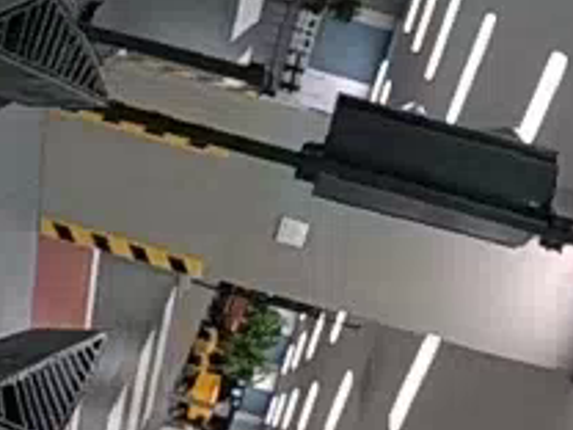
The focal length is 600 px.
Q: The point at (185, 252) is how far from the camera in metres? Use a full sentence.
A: In camera coordinates, the point at (185, 252) has a depth of 2.80 metres.
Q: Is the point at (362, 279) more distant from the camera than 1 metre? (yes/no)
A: yes
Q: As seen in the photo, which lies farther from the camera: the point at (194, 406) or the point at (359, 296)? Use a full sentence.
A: Of the two, the point at (194, 406) and the point at (359, 296), the farther is the point at (194, 406).
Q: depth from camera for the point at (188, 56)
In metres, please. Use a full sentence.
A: The point at (188, 56) sits 2.43 metres from the camera.
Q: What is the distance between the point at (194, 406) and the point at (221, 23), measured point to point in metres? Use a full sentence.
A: The Euclidean distance from the point at (194, 406) to the point at (221, 23) measures 6.70 metres.
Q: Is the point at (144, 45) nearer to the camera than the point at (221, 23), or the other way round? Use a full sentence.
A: Depth-wise, of the point at (221, 23) and the point at (144, 45), the nearer is the point at (144, 45).
